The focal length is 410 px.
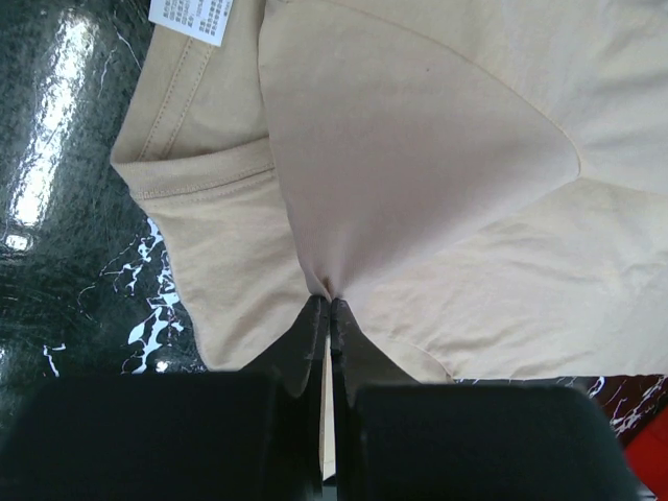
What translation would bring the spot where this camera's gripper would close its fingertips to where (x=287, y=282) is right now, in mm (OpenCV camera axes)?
(-28, -2, 105)

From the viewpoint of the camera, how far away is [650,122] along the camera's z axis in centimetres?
28.4

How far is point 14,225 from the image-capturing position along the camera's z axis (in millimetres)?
191

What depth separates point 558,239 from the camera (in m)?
0.324

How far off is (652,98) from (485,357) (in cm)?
23.2

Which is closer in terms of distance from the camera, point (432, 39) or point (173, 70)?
point (173, 70)

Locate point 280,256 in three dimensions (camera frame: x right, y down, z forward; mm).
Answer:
(-33, 1, 245)

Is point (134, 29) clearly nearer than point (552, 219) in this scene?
Yes

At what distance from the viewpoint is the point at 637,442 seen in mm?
584

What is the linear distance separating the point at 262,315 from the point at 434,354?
0.153 m

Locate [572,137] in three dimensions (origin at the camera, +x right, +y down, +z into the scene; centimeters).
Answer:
(15.8, -7.8, 27.0)

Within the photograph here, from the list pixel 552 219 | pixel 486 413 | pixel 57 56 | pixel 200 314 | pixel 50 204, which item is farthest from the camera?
pixel 552 219

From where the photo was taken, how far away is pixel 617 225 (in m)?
0.343

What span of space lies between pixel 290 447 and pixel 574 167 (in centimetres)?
29.8

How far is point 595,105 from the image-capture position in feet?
0.864

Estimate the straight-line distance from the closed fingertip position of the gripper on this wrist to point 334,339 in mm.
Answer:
48

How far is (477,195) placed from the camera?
0.766ft

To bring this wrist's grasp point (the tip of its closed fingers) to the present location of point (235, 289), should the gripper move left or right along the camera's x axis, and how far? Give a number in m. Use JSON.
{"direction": "left", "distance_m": 0.058}

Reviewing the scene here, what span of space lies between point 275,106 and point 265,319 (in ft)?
0.430

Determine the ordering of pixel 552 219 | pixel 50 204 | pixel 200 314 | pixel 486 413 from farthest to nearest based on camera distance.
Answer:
1. pixel 552 219
2. pixel 200 314
3. pixel 50 204
4. pixel 486 413

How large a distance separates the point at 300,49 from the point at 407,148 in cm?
7.5

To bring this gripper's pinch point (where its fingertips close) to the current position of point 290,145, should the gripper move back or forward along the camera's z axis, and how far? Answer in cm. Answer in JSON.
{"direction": "forward", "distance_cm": 5.7}

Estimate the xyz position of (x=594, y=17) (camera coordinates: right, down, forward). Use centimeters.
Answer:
(15.3, -14.0, 23.8)

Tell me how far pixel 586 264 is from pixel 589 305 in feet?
0.179

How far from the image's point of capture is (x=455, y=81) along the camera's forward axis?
225 mm

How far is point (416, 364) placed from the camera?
33.1cm

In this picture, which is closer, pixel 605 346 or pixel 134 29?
pixel 134 29
